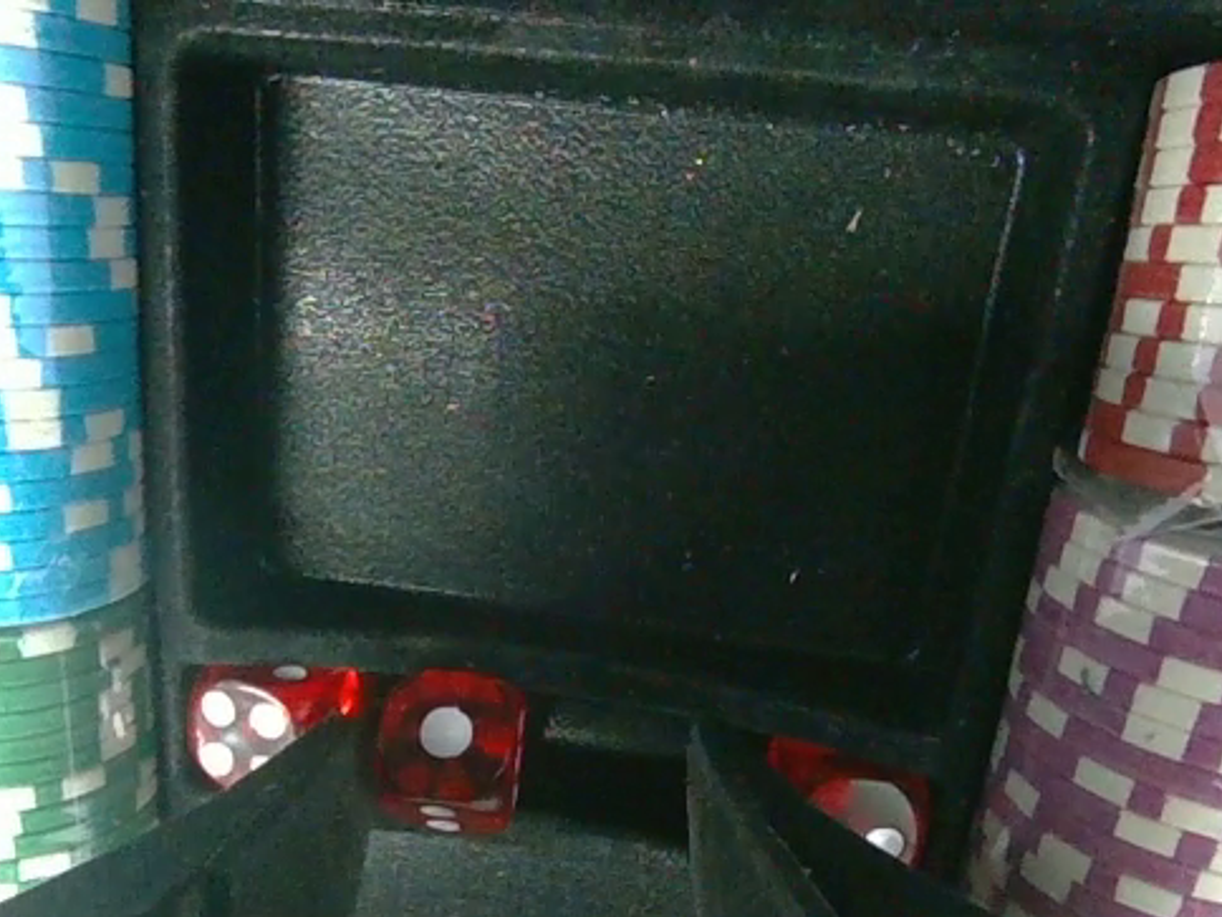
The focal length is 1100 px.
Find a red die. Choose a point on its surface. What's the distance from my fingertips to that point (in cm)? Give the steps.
Where the fingertips would meet: pixel (522, 739), depth ≈ 14.9 cm
Red die: pixel (453, 713), depth ≈ 14.1 cm
Forward = object depth − fingertip depth = 14.1 − 14.9 = -0.8 cm
Right of the fingertips ≈ -0.9 cm
Down from the fingertips ≈ -0.4 cm
Distance = √(forward² + right² + down²) = √((-0.8)² + (-0.9)² + (-0.4)²) = 1.3 cm
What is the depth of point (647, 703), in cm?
14.2
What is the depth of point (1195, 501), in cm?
9.9
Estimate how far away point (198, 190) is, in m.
0.13
